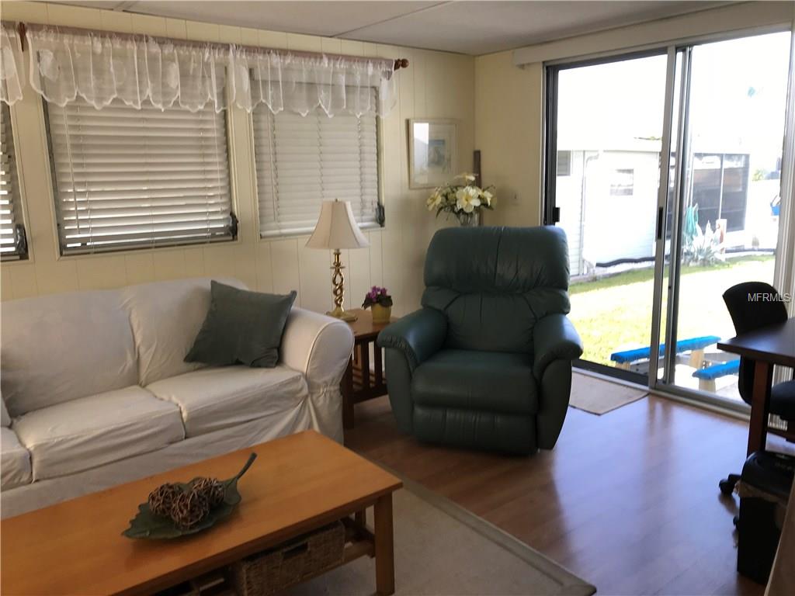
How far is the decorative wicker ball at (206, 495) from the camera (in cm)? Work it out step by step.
Opposite edges: (192, 490), (225, 490)
True size ~ 8.9 cm
Apparent size = 225 - 192 = 33 px
Focal length ~ 640 px
Depth = focal length * true size / apparent size = 640 * 8.9 / 33 = 172.6 cm
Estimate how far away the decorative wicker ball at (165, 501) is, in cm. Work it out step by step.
Opposite edges: (172, 482), (156, 515)
True size ~ 10.3 cm
Apparent size = sqrt((172 - 156)**2 + (515 - 482)**2) = 37 px
Depth = focal length * true size / apparent size = 640 * 10.3 / 37 = 178.2 cm
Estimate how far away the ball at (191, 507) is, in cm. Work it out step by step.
Opposite edges: (170, 509), (210, 509)
True size ~ 11.3 cm
Apparent size = 210 - 170 = 40 px
Depth = focal length * true size / apparent size = 640 * 11.3 / 40 = 180.8 cm
